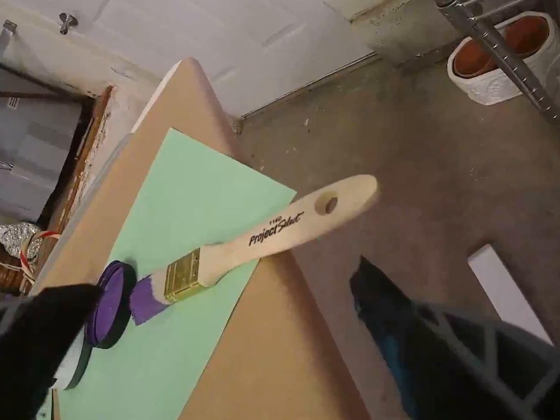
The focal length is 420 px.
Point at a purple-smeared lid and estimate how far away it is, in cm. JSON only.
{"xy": [109, 321], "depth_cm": 33.0}
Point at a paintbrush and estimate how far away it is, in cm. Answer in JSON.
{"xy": [329, 207], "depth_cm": 18.1}
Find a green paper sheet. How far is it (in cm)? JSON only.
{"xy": [198, 198], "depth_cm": 29.8}
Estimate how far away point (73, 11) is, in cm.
147.0
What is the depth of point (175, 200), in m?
0.330
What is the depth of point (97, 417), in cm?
29.8
